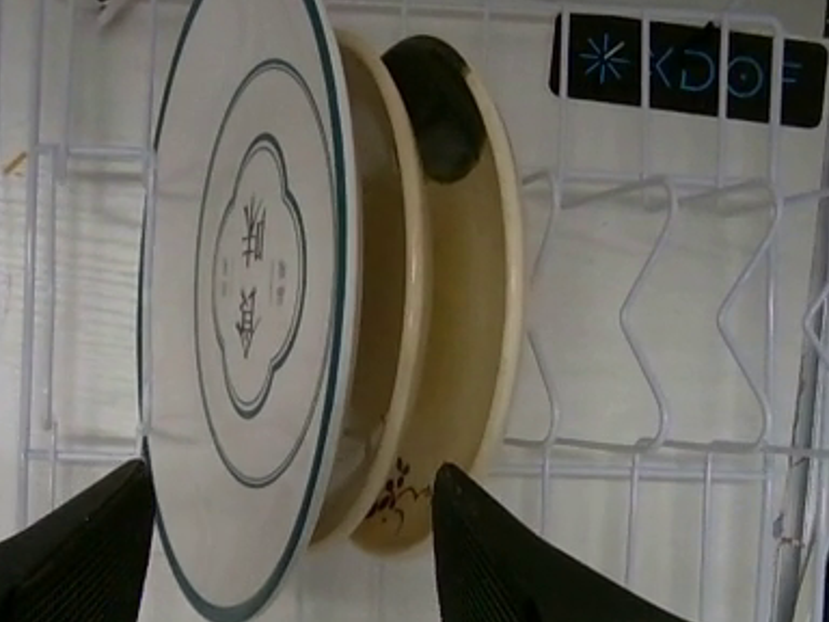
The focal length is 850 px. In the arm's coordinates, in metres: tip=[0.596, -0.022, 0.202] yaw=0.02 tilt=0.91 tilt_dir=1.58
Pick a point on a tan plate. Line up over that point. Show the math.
Tan plate: at (393, 316)
Spot straight below the gripper: (296, 470)
Error right in the picture ≈ 0.022 m
Error up in the picture ≈ 0.035 m
Picture right, in the arm's axes = (cos(yaw), sin(yaw)) = (cos(0.02), sin(0.02)) = (1.000, 0.020)
Picture up, in the arm's axes = (-sin(yaw), cos(yaw)) = (-0.020, 1.000)
Move = error right × picture right + error up × picture up = 0.022 × (1.000, 0.020) + 0.035 × (-0.020, 1.000) = (0.021, 0.035) m
Target = tip + move = (0.596, -0.022) + (0.021, 0.035) = (0.617, 0.013) m
Length of the move = √(0.021² + 0.035²) = 0.041 m
Lined up to begin with (within 0.02 m)? 0.041 ≥ 0.02, so no
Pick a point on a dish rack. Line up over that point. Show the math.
Dish rack: at (689, 413)
Spot straight below the gripper: (296, 470)
Error right in the picture ≈ 0.152 m
Error up in the picture ≈ 0.013 m
Picture right, in the arm's axes = (cos(yaw), sin(yaw)) = (cos(0.02), sin(0.02)) = (1.000, 0.020)
Picture up, in the arm's axes = (-sin(yaw), cos(yaw)) = (-0.020, 1.000)
Move = error right × picture right + error up × picture up = 0.152 × (1.000, 0.020) + 0.013 × (-0.020, 1.000) = (0.152, 0.016) m
Target = tip + move = (0.596, -0.022) + (0.152, 0.016) = (0.748, -0.006) m
Length of the move = √(0.152² + 0.016²) = 0.153 m
Lined up to begin with (within 0.02 m)? 0.153 ≥ 0.02, so no
